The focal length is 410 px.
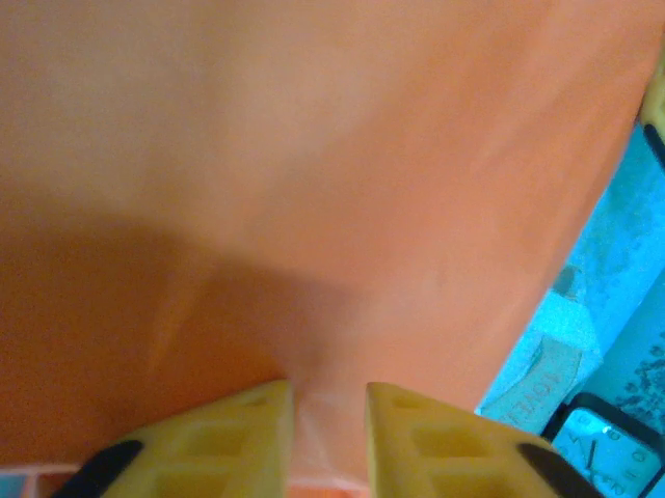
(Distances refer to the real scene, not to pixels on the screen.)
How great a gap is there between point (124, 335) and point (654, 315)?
2.255 ft

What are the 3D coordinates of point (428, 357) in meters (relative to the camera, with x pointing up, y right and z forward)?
(-0.036, 0.035, 0.140)

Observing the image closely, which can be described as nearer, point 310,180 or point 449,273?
point 310,180

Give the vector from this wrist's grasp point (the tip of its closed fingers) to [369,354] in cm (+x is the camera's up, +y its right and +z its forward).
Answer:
(0.6, 1.1, 1.9)

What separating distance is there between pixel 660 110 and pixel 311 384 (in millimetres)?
168

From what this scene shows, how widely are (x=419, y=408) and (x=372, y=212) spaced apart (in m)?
0.042

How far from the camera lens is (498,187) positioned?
0.407ft

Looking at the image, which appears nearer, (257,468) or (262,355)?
(257,468)

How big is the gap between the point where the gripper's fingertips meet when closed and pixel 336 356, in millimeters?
12

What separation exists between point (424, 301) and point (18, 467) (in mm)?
100

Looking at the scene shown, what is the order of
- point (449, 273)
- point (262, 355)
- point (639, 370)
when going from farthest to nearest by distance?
point (639, 370), point (449, 273), point (262, 355)

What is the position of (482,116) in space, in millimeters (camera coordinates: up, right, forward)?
(34, 40, 103)

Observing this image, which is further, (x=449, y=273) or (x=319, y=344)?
(x=449, y=273)

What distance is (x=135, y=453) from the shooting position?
61 millimetres

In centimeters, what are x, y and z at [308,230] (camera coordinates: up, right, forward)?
(0.4, -0.3, 8.1)

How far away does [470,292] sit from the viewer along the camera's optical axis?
0.143 metres

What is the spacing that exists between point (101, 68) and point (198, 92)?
1.2 cm

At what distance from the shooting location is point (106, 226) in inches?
2.26

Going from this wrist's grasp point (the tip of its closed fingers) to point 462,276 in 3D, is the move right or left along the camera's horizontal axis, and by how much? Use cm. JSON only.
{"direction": "right", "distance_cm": 4.4}

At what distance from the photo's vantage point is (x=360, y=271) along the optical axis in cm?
9.7

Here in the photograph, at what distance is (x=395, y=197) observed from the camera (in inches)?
3.75

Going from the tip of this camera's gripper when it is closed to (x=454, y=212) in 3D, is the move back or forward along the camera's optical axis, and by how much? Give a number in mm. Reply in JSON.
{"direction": "forward", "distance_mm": 20}

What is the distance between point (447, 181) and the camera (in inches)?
4.16

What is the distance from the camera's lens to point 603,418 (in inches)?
17.91

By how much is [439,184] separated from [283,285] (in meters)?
0.050

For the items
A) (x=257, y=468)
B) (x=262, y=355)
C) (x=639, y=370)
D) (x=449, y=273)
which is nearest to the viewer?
(x=257, y=468)

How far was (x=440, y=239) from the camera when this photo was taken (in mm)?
116
